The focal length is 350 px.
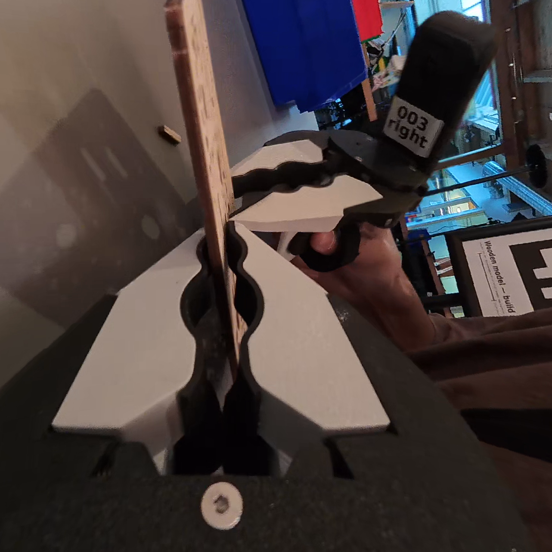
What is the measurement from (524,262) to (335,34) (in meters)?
0.512

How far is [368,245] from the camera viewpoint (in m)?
0.286

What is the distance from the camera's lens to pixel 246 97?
1.038ft

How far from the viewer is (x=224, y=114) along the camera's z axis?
26.3 centimetres

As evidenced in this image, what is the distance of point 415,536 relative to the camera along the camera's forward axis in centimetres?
5.2

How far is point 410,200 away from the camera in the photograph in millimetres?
231

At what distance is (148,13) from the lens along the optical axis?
0.606ft

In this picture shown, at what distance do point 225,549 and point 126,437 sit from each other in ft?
0.085

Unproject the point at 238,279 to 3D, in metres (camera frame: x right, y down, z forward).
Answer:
(-0.013, 0.001, 0.107)

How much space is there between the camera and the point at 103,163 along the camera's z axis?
0.133m

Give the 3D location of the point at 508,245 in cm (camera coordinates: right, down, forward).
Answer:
(40.1, -5.8, 68.0)

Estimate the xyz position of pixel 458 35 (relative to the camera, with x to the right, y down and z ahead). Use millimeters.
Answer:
(96, -132, 200)

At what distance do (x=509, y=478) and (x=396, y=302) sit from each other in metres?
0.144

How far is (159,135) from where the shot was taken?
17.5 cm

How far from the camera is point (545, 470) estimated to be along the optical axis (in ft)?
0.868

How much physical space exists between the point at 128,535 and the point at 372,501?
3.5 centimetres
